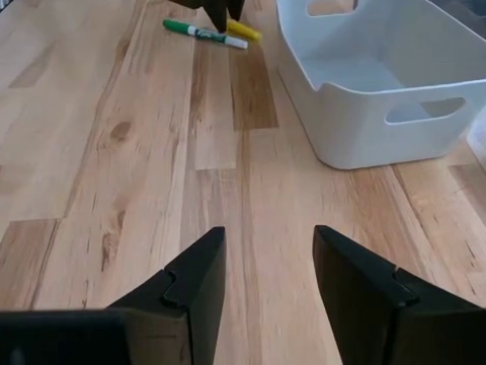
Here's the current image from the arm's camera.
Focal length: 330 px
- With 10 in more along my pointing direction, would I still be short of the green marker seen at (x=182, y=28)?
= Yep
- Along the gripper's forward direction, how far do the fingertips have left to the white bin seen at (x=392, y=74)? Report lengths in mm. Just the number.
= 285
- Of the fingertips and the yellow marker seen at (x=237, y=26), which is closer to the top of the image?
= The yellow marker seen at (x=237, y=26)
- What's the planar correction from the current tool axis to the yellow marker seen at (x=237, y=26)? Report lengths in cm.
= left 1.8; up 9.8
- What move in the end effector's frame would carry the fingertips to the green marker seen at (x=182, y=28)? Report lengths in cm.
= left 9.5; up 9.8; forward 40.5
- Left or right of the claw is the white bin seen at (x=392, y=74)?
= right
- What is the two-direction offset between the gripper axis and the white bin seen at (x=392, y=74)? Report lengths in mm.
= right 155; up 42
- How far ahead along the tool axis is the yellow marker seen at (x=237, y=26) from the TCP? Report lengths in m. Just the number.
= 0.383
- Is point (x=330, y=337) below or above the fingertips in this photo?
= Below
